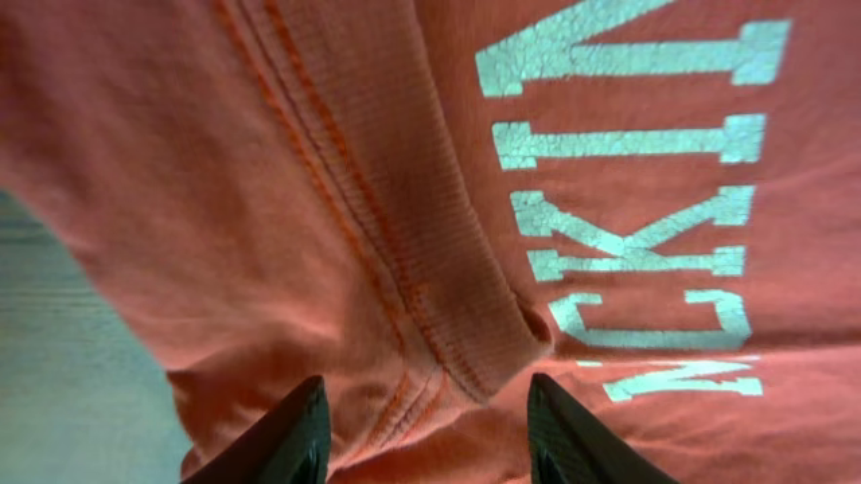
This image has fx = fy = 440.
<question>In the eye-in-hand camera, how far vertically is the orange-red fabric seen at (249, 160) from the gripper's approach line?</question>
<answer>Up: 5.3 centimeters.</answer>
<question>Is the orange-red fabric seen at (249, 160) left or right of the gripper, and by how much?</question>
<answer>Left: 2.9 centimeters.</answer>
